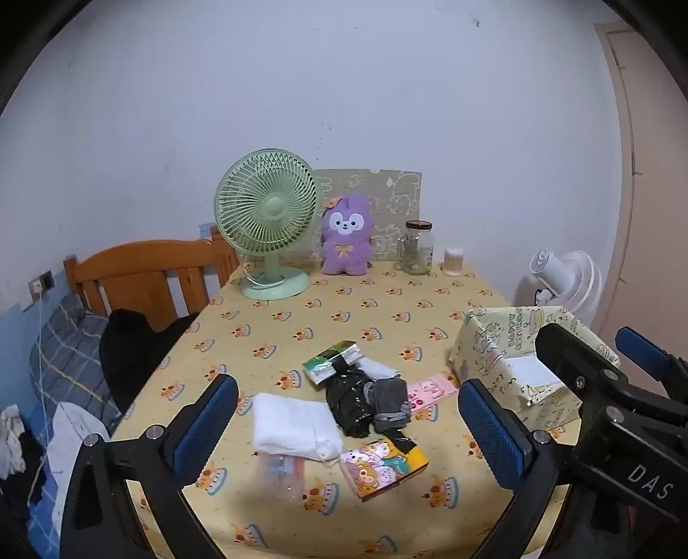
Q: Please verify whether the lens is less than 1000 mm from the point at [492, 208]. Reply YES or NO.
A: YES
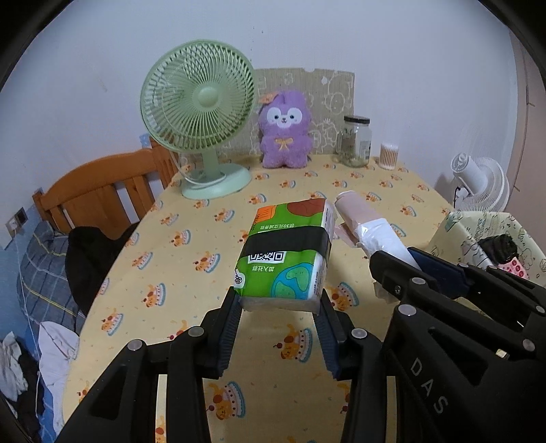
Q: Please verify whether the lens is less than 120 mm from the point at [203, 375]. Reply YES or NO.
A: YES
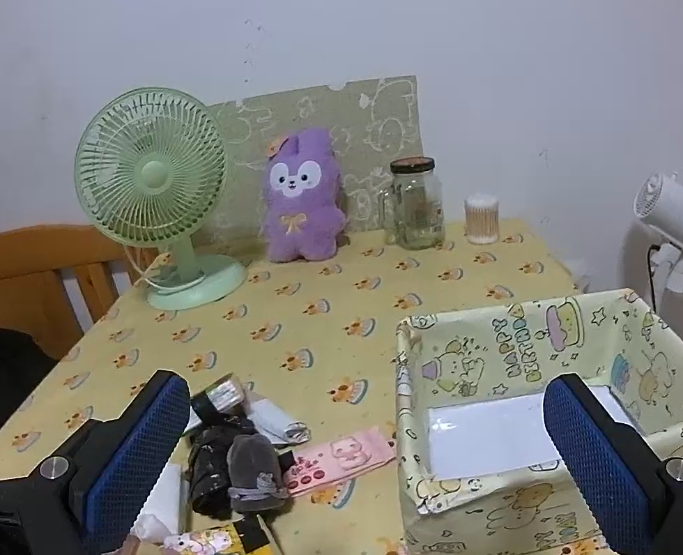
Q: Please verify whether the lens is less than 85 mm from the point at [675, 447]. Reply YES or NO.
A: NO
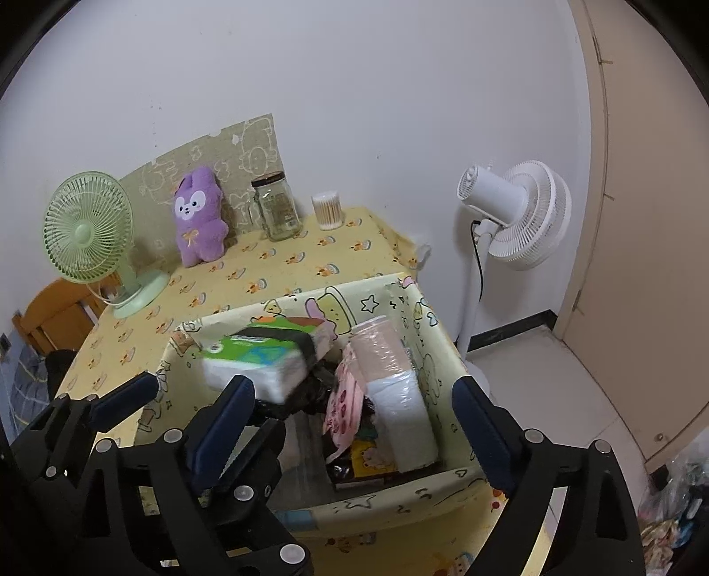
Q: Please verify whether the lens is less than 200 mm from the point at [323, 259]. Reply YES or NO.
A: NO
